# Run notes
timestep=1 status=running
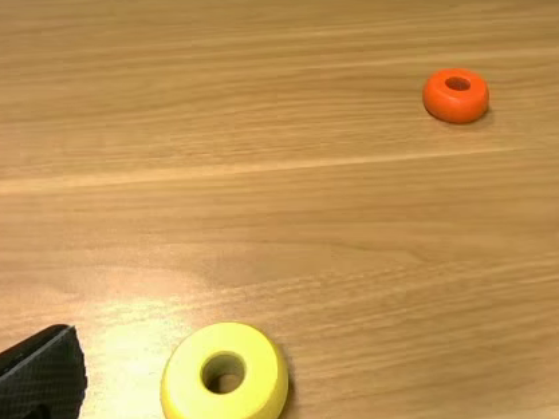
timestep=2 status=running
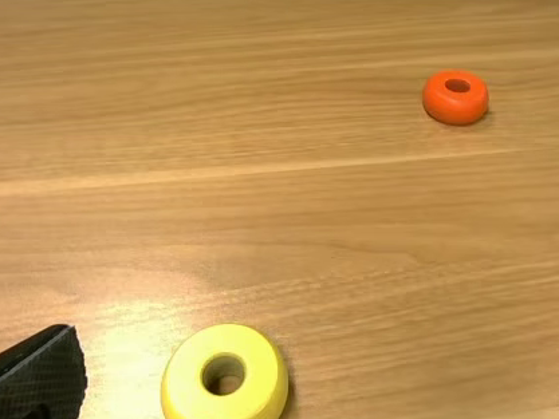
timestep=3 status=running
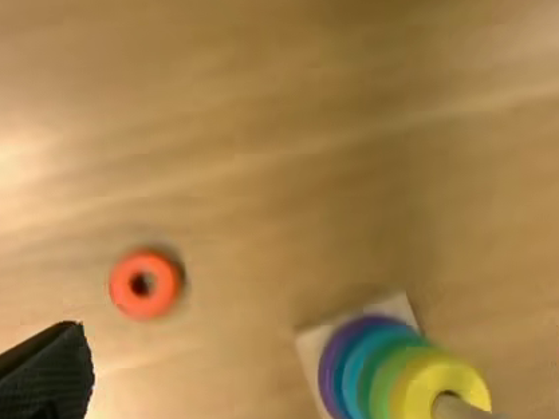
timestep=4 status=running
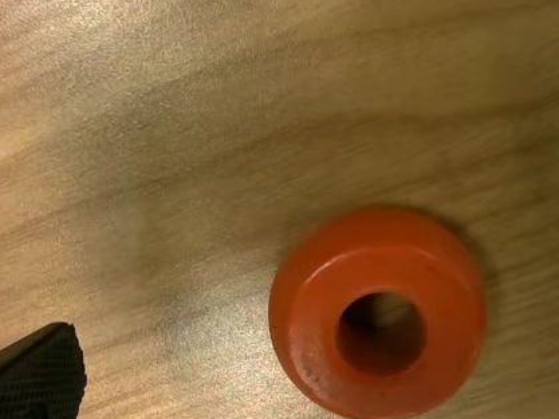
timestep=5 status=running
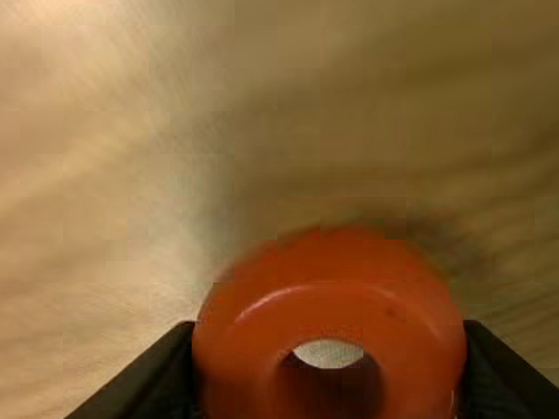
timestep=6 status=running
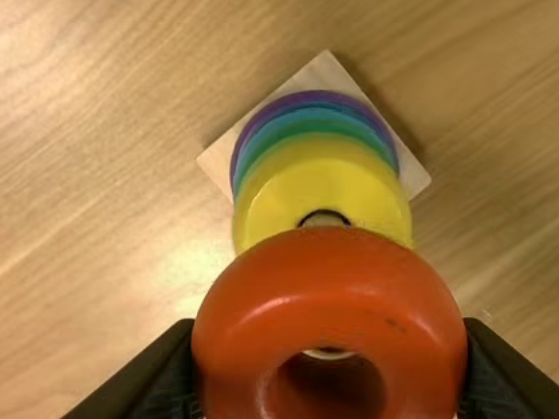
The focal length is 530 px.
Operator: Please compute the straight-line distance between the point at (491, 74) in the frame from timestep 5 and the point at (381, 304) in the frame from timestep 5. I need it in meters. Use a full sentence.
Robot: The straight-line distance between the point at (491, 74) in the frame from timestep 5 and the point at (381, 304) in the frame from timestep 5 is 0.054 m.
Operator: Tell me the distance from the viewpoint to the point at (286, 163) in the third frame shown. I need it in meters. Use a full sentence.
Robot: The estimated depth of the point at (286, 163) in the third frame shown from the camera is 0.390 m.
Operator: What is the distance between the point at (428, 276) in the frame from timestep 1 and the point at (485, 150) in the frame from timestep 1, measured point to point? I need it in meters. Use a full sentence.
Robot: The estimated distance from the point at (485, 150) in the frame from timestep 1 to the point at (428, 276) in the frame from timestep 1 is 0.109 m.
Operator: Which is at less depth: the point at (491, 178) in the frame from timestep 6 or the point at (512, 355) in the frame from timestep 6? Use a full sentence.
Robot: Looking at the point at (491, 178) in the frame from timestep 6 and the point at (512, 355) in the frame from timestep 6, the camera sits closer to the point at (512, 355) in the frame from timestep 6.
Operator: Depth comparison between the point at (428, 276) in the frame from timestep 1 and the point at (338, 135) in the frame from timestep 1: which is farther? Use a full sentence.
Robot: Comparing how far the point at (428, 276) in the frame from timestep 1 and the point at (338, 135) in the frame from timestep 1 are from the camera, the farther is the point at (338, 135) in the frame from timestep 1.
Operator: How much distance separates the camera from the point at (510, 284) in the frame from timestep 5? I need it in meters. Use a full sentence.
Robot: The range from the camera to the point at (510, 284) in the frame from timestep 5 is 0.110 m.
